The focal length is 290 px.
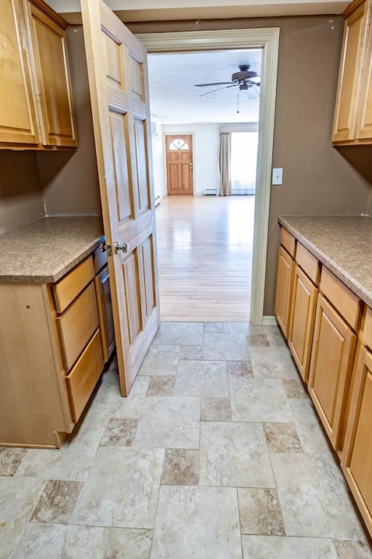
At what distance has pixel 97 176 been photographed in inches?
82.9

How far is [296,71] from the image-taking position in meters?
1.73

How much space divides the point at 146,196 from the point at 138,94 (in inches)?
24.7

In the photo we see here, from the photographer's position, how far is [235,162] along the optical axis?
9150 mm

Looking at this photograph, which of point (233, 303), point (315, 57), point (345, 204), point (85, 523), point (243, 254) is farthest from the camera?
point (243, 254)

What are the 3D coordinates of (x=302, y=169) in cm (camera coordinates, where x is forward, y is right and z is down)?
(198, 84, -80)

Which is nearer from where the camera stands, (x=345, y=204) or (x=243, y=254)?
(x=345, y=204)

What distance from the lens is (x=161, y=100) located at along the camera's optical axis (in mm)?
5245

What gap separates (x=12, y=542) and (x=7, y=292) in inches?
35.4

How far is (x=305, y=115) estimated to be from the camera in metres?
1.83

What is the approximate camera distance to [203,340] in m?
2.33

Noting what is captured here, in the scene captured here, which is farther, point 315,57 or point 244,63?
point 244,63

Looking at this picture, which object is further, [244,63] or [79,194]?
[244,63]

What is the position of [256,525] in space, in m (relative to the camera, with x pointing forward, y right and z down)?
(1.22, 0.28, 0.91)

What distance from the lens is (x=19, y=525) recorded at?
1.29 metres

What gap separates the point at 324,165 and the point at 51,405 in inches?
84.9

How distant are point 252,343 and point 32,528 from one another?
1.53m

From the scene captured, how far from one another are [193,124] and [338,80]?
810 centimetres

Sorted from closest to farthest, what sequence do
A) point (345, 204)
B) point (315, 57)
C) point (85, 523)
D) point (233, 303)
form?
1. point (85, 523)
2. point (315, 57)
3. point (345, 204)
4. point (233, 303)

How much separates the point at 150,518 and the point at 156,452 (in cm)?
27

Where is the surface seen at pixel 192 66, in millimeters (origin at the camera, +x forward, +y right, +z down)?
(3330, 78, -2634)

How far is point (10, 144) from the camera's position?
4.53 ft

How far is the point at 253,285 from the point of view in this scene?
2393 millimetres
